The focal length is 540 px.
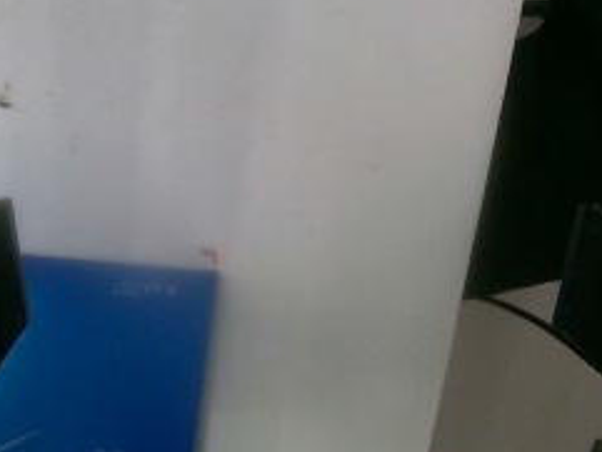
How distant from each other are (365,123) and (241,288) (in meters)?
0.114

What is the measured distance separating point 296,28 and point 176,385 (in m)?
0.174

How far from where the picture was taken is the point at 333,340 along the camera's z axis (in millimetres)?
325

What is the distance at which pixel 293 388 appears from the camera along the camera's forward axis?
1.096ft

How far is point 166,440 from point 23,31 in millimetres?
204

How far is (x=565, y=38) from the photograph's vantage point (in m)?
0.397

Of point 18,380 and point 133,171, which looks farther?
point 133,171

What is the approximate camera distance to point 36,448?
163mm

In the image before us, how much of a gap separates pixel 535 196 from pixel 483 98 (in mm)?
152

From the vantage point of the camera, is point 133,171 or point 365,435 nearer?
point 133,171

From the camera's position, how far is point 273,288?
31.0 cm

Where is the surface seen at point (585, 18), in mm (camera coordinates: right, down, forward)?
(192, -142, 387)

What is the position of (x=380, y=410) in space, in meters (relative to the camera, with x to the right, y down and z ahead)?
(0.047, 0.113, 0.345)

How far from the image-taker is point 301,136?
0.922 feet

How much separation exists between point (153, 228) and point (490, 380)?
963mm

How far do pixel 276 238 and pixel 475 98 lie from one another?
4.94 inches

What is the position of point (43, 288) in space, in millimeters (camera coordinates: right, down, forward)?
(-127, 31, 255)

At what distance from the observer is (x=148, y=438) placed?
0.579 feet

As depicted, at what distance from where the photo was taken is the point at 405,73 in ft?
0.903

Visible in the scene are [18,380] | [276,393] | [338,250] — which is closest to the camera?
[18,380]

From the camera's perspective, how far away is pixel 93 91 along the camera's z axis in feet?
0.860

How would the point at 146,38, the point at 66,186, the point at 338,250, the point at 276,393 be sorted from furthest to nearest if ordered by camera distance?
the point at 276,393 > the point at 338,250 > the point at 66,186 > the point at 146,38

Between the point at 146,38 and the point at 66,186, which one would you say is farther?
the point at 66,186
